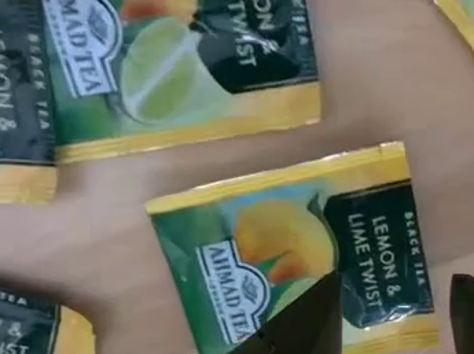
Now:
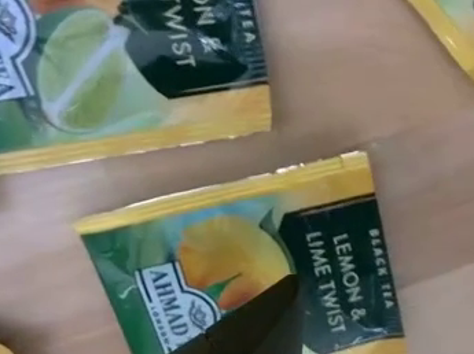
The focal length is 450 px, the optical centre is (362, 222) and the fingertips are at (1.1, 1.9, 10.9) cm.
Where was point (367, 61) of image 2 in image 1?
[403, 60]
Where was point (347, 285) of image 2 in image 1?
[384, 263]
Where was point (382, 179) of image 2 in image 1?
[416, 166]
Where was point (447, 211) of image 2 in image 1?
out of view
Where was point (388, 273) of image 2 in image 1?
[420, 252]
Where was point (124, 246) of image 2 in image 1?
[187, 225]
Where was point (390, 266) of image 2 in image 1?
[423, 246]
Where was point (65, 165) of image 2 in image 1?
[139, 152]
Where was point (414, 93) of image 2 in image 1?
[444, 90]
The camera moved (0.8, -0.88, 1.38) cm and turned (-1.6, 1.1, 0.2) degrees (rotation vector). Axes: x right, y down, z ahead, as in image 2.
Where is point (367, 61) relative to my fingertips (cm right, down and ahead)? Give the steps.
Match in image 1: (403, 60)
Lens distortion: small
Without the rotation = (403, 60) rotated by (1.6, -1.1, -0.2) degrees = (394, 46)
Shift in x = 394 - 367 = 27 px
Pixels from centre = 394 - 362 = 32 px
Depth = (focal length * move right - pixels from centre * move ahead) / shift = (450 * 0.8 - 32 * 1.38) / 27 = (360 - 44.16) / 27 = 315.84 / 27 = 11.7 cm
Right of the camera = (x - centre x) * depth / focal length = (367 - 362) * 11.7 / 450 = 0.1 cm
Down from the camera = (y - centre y) * depth / focal length = (61 - 222) * 11.7 / 450 = -4.2 cm
From the fingertips = (right, down, depth) - fingertips = (0.1, -4.2, 11.7) - (1.1, 1.9, 10.9) = (-1.0, -6.1, 0.8) cm
Between the fingers? no
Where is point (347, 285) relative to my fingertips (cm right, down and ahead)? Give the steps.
Match in image 1: (384, 263)
Lens distortion: small
Without the rotation = (384, 263) rotated by (1.6, -1.1, -0.2) degrees = (375, 250)
Shift in y = 250 - 285 = -35 px
Pixels from centre = 250 - 222 = 28 px
Depth = (focal length * move down - pixels from centre * move ahead) / shift = (450 * (-0.88) - 28 * 1.38) / (-35) = (-396 - 38.64) / (-35) = -434.64 / (-35) = 12.4 cm
Right of the camera = (x - centre x) * depth / focal length = (347 - 362) * 12.4 / 450 = -0.4 cm
Down from the camera = (y - centre y) * depth / focal length = (285 - 222) * 12.4 / 450 = 1.7 cm
From the fingertips = (right, down, depth) - fingertips = (-0.4, 1.7, 12.4) - (1.1, 1.9, 10.9) = (-1.5, -0.2, 1.5) cm
Between the fingers? maybe
